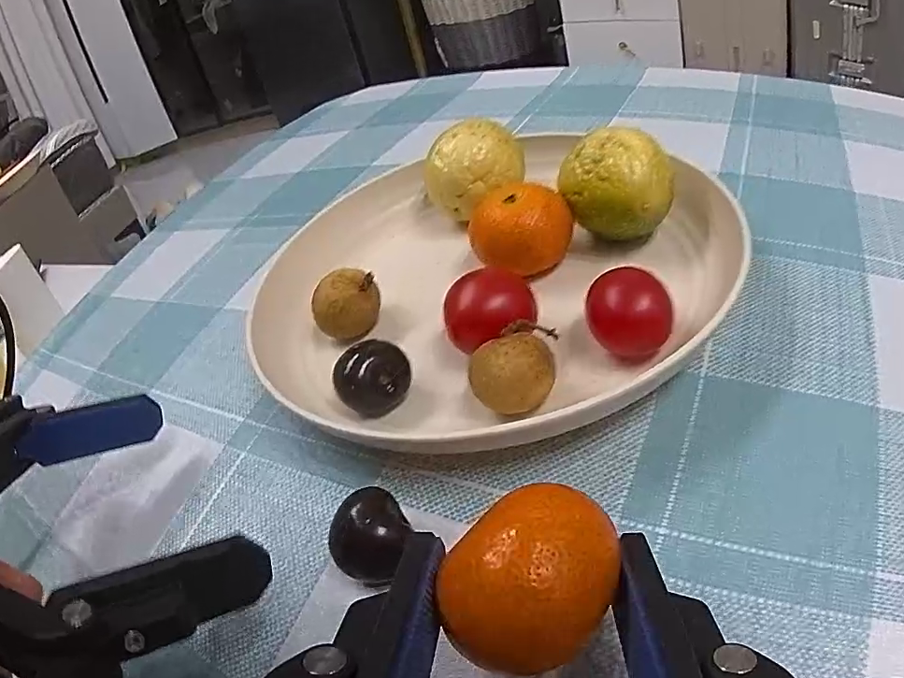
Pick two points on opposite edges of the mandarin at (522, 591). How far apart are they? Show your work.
Real size ~ 4.1 cm
Edge pixels: (461, 653), (603, 511)
Size in the image = sqrt((603 - 461)**2 + (653 - 511)**2) = 201 px
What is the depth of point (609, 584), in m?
0.111
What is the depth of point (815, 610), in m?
0.137
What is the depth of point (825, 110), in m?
0.347
